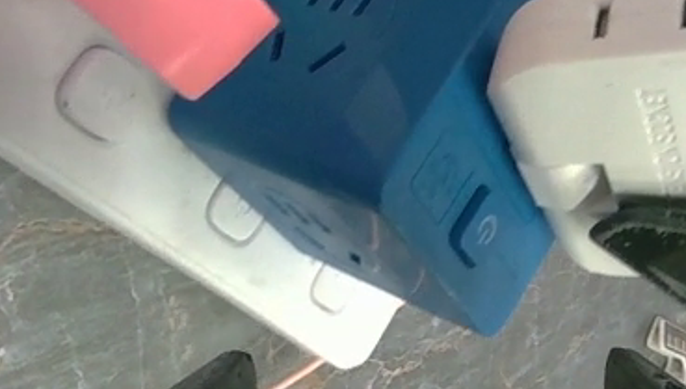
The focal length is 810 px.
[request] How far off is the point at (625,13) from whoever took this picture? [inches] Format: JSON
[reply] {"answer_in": 4.6}
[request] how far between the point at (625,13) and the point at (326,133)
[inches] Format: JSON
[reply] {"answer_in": 2.1}
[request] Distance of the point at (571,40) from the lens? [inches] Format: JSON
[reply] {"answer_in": 4.7}
